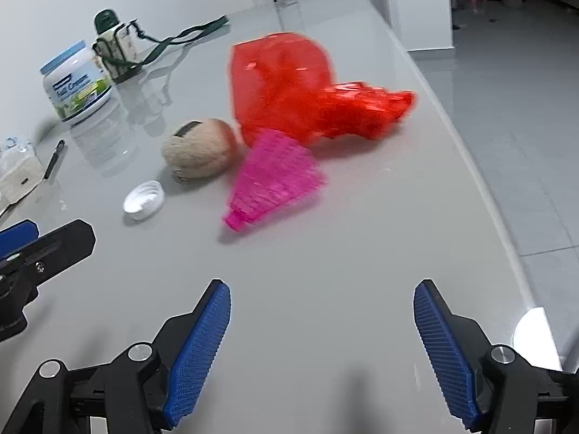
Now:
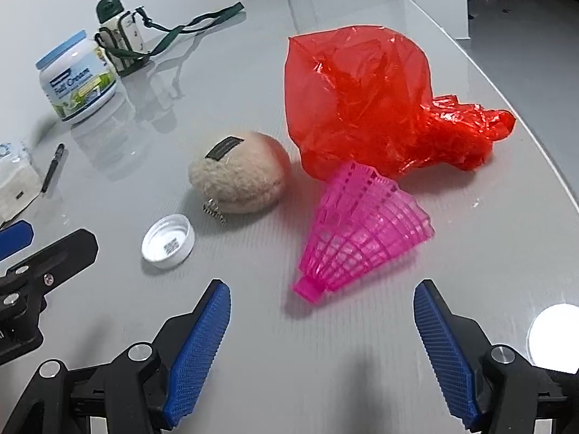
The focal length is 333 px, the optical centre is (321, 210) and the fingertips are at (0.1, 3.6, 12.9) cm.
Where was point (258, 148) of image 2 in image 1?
[212, 128]
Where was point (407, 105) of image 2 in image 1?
[307, 87]
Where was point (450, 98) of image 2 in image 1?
[357, 83]
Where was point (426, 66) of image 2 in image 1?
[329, 59]
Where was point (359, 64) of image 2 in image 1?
[275, 61]
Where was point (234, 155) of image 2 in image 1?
[193, 132]
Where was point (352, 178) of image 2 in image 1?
[271, 143]
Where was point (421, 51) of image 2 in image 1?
[324, 49]
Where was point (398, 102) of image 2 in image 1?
[304, 86]
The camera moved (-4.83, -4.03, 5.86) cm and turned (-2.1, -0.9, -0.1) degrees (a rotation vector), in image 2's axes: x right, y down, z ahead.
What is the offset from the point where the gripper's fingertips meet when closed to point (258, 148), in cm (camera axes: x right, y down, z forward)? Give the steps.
Match in image 1: (212, 128)
Lens distortion: too large to triangulate
Estimated depth ≈ 20.7 cm
Right of the camera = (x - centre x) × depth / focal length = (258 - 321) × 20.7 / 333 = -3.9 cm
Down from the camera = (y - centre y) × depth / focal length = (148 - 210) × 20.7 / 333 = -3.9 cm
From the fingertips = (right, down, depth) - fingertips = (-3.9, -3.9, 20.7) - (0.1, 3.6, 12.9) = (-4.0, -7.5, 7.8) cm
If I closed now, would that point be between the fingertips? no
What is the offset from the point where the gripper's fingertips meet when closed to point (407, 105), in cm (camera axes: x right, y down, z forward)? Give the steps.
Match in image 1: (307, 87)
Lens distortion: small
With the camera's turn undone = (307, 87) rotated by (2.1, 0.9, 0.1) degrees = (312, 73)
Parallax in x = 312 - 407 = -95 px
Pixels from centre = 312 - 321 = -9 px
Depth = (focal length × move right - pixels from centre × move ahead) / parallax = (333 × (-4.83) - (-9) × 5.86) / (-95) = (-1608.39 - (-52.74)) / (-95) = -1555.65 / (-95) = 16.4 cm
Right of the camera ≈ 4.5 cm
Down from the camera ≈ -5.5 cm
From the fingertips = (right, down, depth) - fingertips = (4.5, -5.5, 16.4) - (0.1, 3.6, 12.9) = (4.4, -9.1, 3.5) cm
If I closed now, would that point be between the fingertips? no
